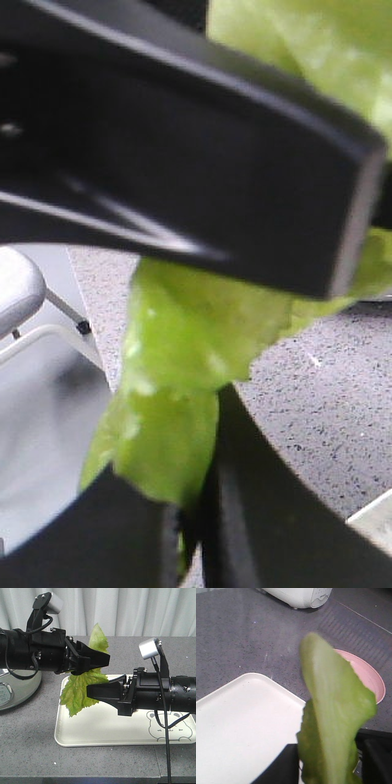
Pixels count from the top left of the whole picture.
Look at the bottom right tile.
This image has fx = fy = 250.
the lettuce leaf at column 330, row 726 vertical displacement from end effector boresight, wrist camera = up: 2 centimeters
